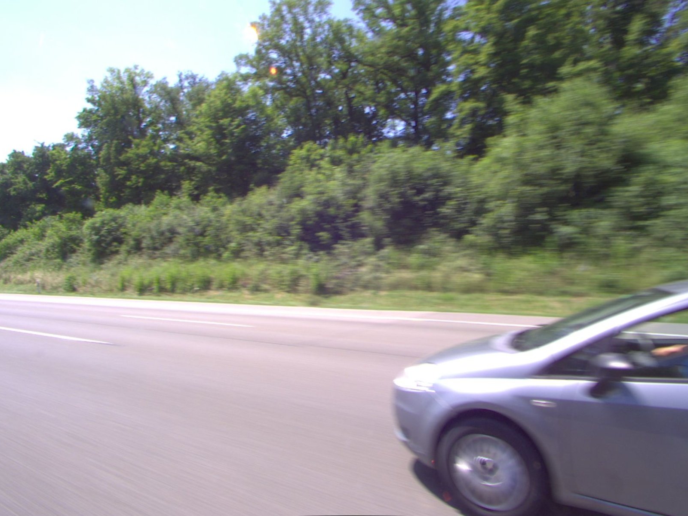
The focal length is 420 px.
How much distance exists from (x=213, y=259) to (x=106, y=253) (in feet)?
49.0

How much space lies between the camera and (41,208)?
5736 cm

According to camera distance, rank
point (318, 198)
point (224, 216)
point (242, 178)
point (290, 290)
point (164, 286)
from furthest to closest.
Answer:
point (242, 178)
point (224, 216)
point (164, 286)
point (318, 198)
point (290, 290)

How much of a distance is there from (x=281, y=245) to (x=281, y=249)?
0.31m

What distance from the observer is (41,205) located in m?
60.8

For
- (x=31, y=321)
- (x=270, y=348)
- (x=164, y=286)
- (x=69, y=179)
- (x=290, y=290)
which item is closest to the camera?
(x=270, y=348)

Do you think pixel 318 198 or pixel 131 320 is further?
pixel 318 198

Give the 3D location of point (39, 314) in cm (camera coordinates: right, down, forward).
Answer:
(-1092, 195, 1520)

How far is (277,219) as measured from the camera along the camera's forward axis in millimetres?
29336

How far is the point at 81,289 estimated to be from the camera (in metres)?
35.2

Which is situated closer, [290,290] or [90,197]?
[290,290]

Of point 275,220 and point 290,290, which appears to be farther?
point 275,220

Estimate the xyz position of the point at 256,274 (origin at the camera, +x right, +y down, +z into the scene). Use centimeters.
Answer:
(-535, 96, 2578)

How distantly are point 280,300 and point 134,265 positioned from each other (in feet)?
57.8

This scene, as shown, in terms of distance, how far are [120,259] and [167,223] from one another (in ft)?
18.1

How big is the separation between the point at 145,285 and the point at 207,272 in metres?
6.00

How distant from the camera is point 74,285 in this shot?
35.6 m

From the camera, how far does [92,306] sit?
64.5ft

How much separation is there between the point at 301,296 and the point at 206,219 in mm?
13332

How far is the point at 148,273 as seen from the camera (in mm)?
31388

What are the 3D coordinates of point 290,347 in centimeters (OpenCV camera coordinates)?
(-110, 173, 844)

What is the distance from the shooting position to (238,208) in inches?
1235

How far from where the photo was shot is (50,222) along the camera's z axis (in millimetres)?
51516
